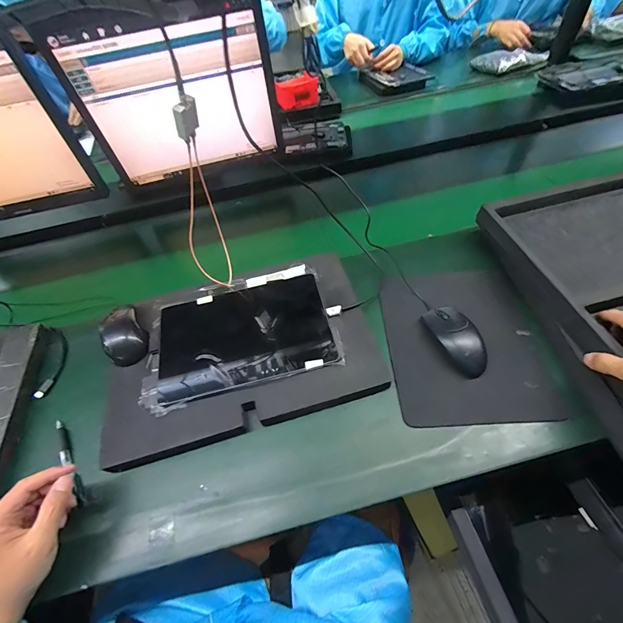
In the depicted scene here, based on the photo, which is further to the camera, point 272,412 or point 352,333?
point 352,333

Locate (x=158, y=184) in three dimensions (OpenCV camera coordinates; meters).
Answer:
(-0.365, -0.302, 0.774)

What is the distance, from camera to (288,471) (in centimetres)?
40.8

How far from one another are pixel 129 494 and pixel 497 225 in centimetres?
65.9

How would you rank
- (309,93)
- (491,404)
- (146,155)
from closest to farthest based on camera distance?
(491,404)
(146,155)
(309,93)

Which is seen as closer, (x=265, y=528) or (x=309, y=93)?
(x=265, y=528)

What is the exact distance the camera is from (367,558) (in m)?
0.480

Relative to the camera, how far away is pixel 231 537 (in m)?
0.371

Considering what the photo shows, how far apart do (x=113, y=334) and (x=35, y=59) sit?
1.015 meters

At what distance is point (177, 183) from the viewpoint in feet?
2.547

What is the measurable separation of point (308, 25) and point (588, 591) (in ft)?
2.514

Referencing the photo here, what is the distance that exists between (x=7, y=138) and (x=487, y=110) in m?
1.229

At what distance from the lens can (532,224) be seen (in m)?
0.537

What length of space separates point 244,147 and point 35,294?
1.682 feet

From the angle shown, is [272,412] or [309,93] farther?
[309,93]

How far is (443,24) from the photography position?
1.151 m

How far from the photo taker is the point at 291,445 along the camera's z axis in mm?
424

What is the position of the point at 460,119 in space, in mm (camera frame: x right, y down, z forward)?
(474, -610, 1034)

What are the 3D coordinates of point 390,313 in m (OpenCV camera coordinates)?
(0.122, 0.003, 0.506)

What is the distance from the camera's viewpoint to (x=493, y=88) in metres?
1.023

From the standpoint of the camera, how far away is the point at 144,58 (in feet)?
1.802

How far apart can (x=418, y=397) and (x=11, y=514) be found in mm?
466

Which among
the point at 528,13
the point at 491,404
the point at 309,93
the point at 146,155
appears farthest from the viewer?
the point at 528,13
